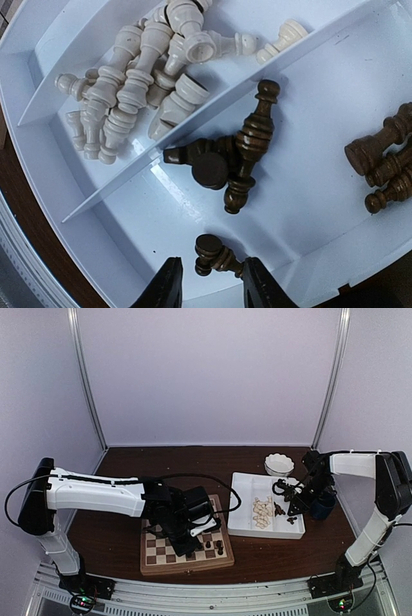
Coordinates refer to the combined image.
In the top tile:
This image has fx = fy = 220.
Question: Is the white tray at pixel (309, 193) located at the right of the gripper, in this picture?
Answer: Yes

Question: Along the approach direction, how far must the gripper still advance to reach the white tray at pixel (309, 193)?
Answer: I'd say 27 mm.

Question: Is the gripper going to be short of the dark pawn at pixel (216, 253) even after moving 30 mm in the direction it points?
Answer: No

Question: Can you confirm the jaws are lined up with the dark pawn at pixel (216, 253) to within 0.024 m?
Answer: Yes

